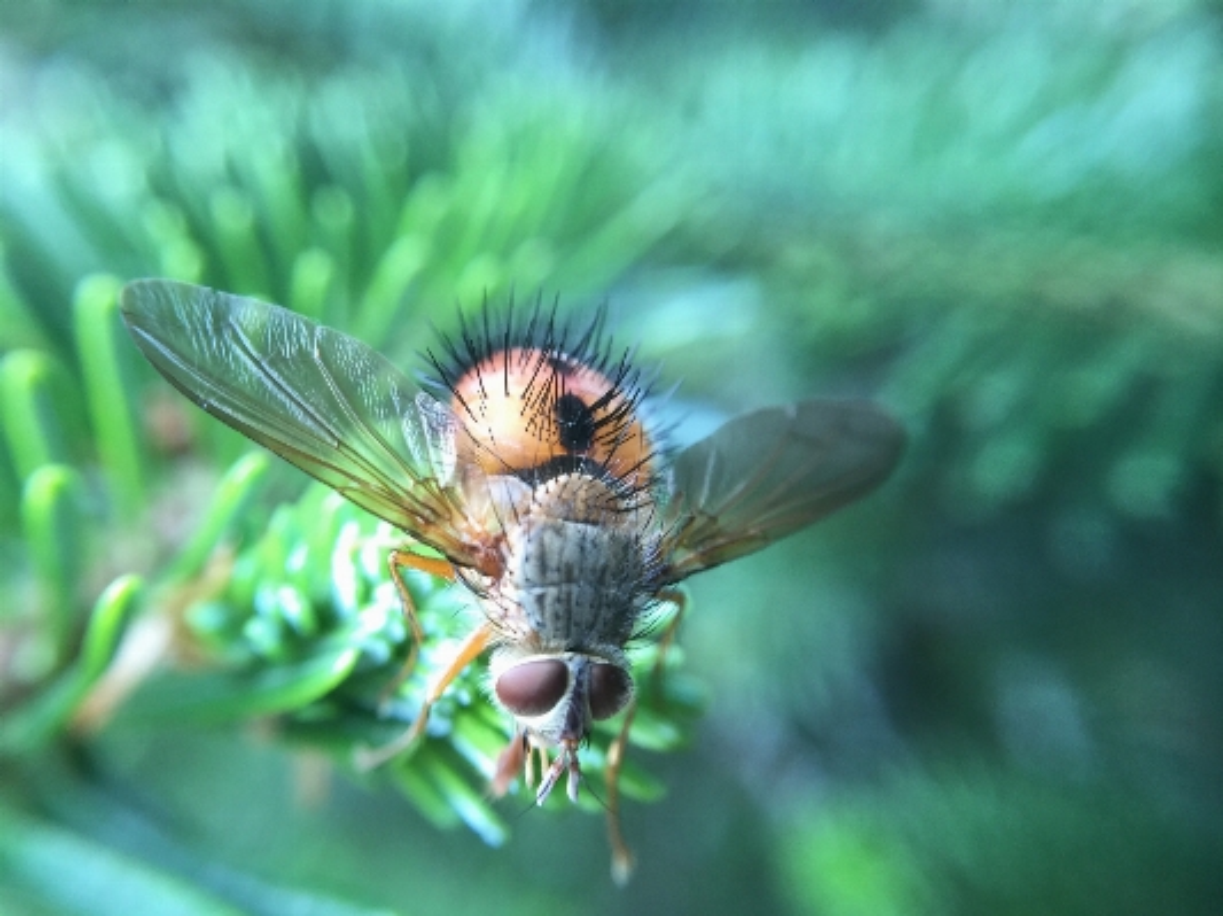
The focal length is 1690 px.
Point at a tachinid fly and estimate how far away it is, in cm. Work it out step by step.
Pixel: (522, 487)
Edges: (122, 308), (756, 549)
Apparent size = √((756 - 122)² + (549 - 308)²) = 678 px
Physical size ≈ 1.4 cm
Depth = focal length × physical size / apparent size = 1690 × 1.4 / 678 = 3.5 cm
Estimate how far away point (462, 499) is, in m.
0.04
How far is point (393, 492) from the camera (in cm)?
3.4
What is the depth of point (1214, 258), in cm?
4.3
